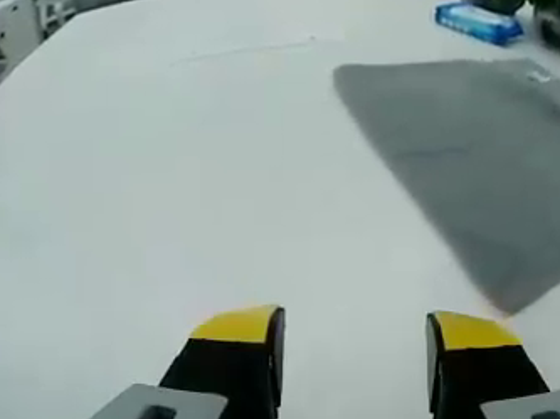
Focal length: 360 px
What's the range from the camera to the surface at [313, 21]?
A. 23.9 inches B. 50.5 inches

A

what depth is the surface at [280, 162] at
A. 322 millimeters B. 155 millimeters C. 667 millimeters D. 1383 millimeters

A

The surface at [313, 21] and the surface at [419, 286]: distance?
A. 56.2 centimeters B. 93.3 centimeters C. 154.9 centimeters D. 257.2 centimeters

A

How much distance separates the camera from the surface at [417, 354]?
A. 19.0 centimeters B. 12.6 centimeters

A

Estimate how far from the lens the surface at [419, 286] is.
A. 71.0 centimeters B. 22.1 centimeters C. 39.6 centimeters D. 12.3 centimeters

B

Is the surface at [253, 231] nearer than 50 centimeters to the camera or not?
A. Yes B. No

A

